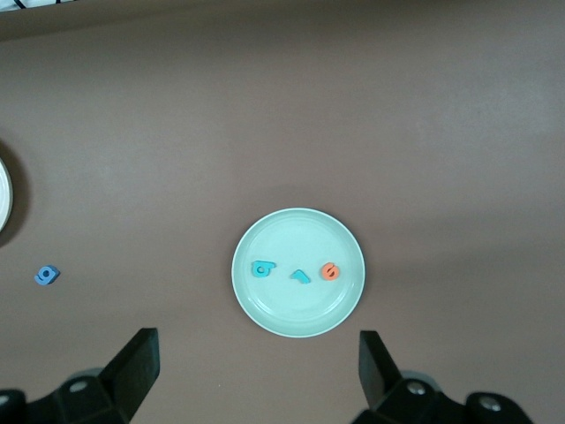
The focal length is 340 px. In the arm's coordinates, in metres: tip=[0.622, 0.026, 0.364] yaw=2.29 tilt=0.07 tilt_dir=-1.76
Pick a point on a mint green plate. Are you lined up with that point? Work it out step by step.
Mint green plate: at (301, 238)
Going straight down, the gripper lands at: (285, 236)
Gap right in the picture ≈ 0.025 m
Gap up in the picture ≈ -0.003 m
Picture right, in the arm's axes = (cos(yaw), sin(yaw)) = (cos(2.29), sin(2.29)) = (-0.659, 0.752)
Picture up, in the arm's axes = (-sin(yaw), cos(yaw)) = (-0.752, -0.659)
Move = gap right * picture right + gap up * picture up = 0.025 * (-0.659, 0.752) + (-0.003) * (-0.752, -0.659) = (-0.014, 0.021) m
Goal = tip + move = (0.622, 0.026) + (-0.014, 0.021) = (0.608, 0.047) m
Length of the move = sqrt((-0.014)^2 + 0.021^2) = 0.025 m
Lined up (within 0.02 m)? 0.025 >= 0.02, so no
